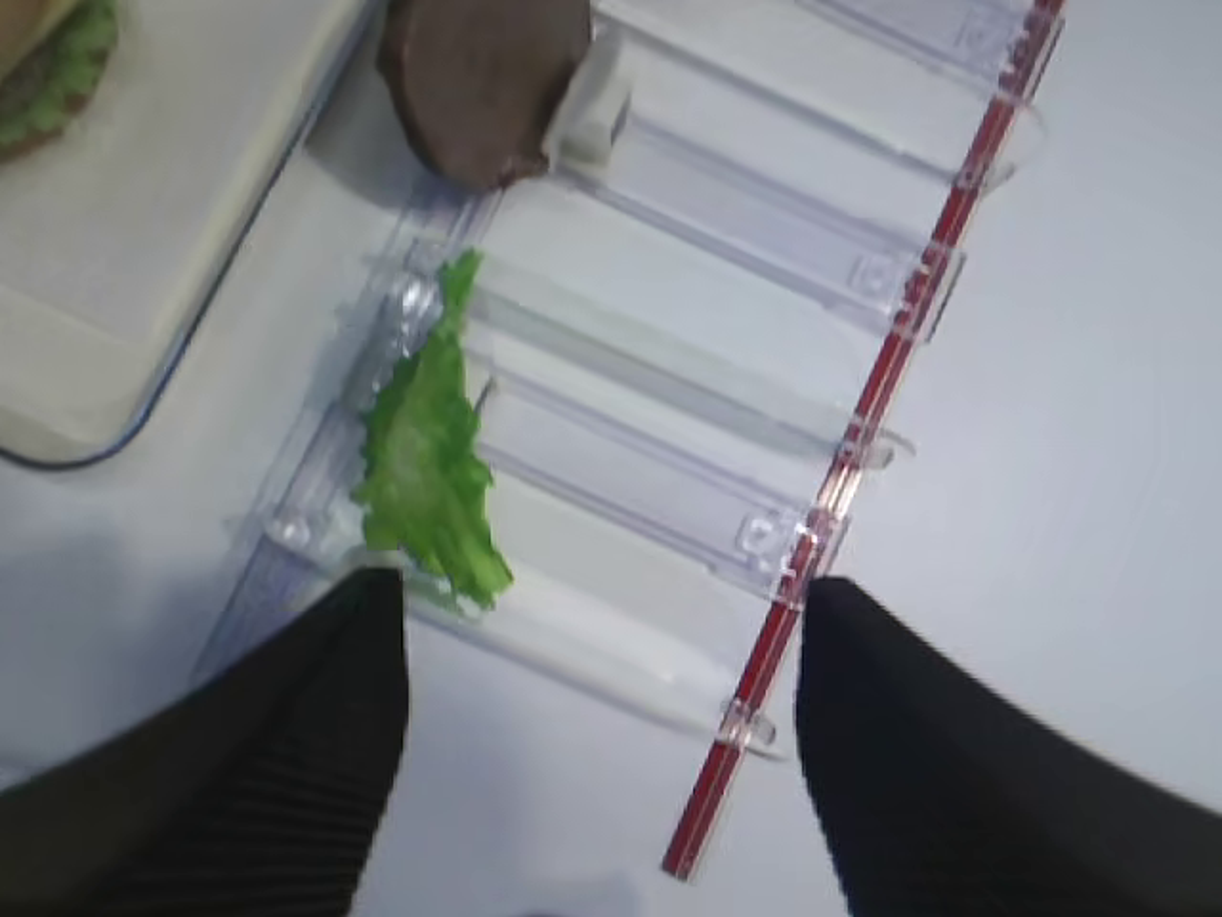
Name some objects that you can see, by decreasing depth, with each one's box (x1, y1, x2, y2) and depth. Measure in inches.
- dark red stick: [663, 0, 1064, 881]; 13.3 in
- white tray: [0, 0, 369, 464]; 12.9 in
- sandwich: [0, 0, 118, 164]; 12.1 in
- brown burger patty: [380, 0, 592, 191]; 11.4 in
- green lettuce leaf: [353, 252, 512, 608]; 10.5 in

